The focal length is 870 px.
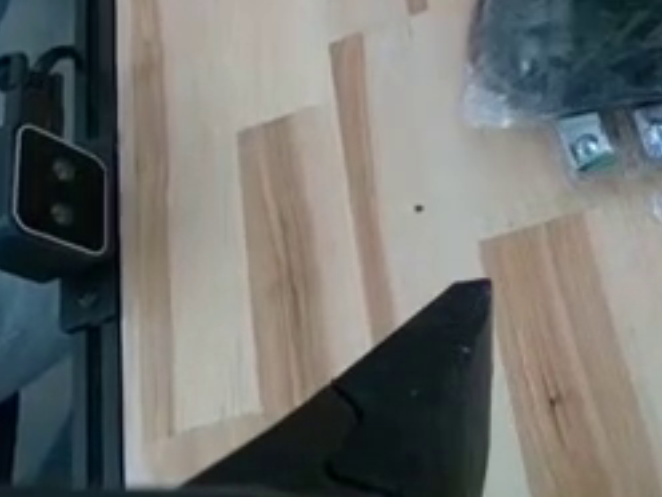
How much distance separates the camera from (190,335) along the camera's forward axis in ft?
1.112

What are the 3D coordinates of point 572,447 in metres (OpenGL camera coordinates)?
(0.075, -0.062, -0.265)

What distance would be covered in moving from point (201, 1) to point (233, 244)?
0.118 meters

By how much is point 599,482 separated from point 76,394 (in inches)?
7.78

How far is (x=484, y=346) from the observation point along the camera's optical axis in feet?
0.301

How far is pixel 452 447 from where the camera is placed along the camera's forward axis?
7.8cm

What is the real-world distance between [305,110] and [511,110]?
0.277ft

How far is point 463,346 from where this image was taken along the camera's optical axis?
0.085 m

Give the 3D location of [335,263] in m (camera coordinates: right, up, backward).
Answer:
(0.003, -0.005, -0.322)

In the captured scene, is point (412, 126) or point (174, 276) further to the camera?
point (174, 276)

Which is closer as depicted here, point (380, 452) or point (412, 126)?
point (380, 452)

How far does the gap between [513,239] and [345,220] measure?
0.065 meters

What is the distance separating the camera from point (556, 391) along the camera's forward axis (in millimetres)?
272

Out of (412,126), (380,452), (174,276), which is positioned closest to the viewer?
(380,452)

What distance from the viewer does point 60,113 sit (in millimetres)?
371

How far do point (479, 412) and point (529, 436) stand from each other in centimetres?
19.1

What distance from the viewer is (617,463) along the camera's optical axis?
10.15 inches

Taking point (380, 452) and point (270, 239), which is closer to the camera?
point (380, 452)

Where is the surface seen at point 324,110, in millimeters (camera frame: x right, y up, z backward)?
(-2, 54, -344)

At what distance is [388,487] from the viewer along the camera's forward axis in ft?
0.201

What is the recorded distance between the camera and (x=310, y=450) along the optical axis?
0.220 ft

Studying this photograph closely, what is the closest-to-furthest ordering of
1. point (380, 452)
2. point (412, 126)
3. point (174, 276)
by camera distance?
1. point (380, 452)
2. point (412, 126)
3. point (174, 276)

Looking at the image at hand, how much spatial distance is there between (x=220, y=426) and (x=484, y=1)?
0.585ft
